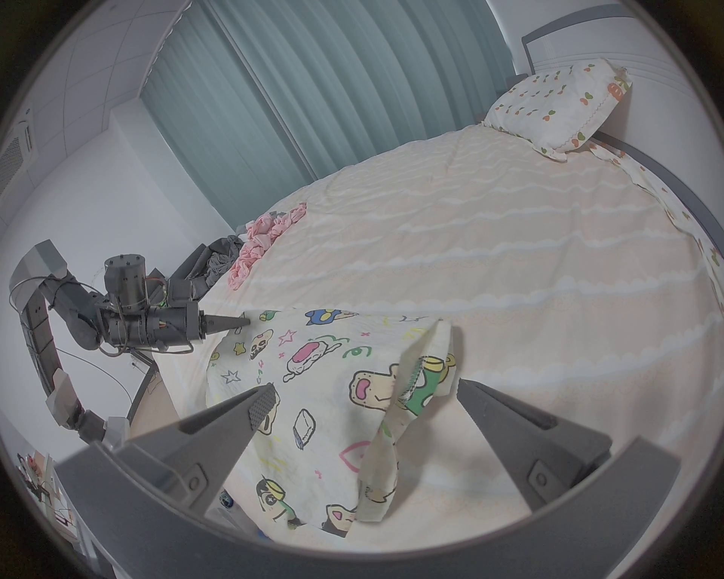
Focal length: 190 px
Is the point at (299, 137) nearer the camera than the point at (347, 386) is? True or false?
False
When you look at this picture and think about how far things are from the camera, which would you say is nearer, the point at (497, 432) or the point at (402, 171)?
point at (497, 432)
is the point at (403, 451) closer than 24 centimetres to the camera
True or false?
True
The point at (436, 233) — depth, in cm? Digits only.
27.3
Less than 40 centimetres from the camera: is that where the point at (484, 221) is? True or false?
True
